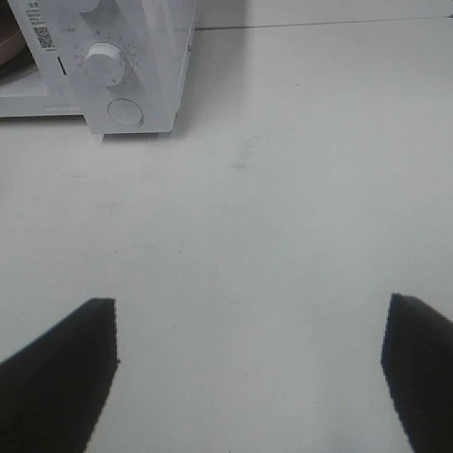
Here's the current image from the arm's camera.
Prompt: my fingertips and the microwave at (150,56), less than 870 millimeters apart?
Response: yes

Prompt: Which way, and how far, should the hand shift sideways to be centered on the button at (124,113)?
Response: About 12.5 centimeters left.

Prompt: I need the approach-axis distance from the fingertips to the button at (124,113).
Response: Something like 40.6 centimeters.

